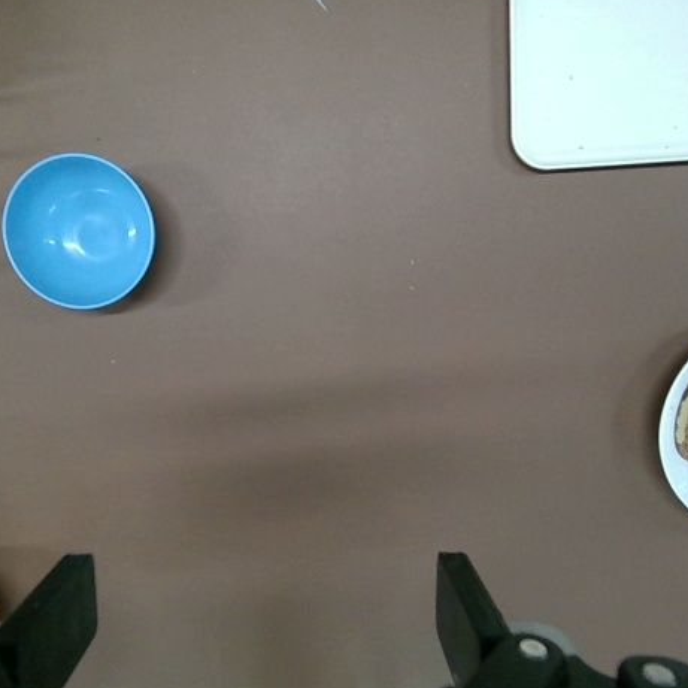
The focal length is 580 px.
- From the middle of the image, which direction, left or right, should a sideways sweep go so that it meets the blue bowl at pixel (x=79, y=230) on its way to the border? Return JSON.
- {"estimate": "left"}
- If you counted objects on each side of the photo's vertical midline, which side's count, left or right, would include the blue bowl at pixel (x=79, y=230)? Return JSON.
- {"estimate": "left"}
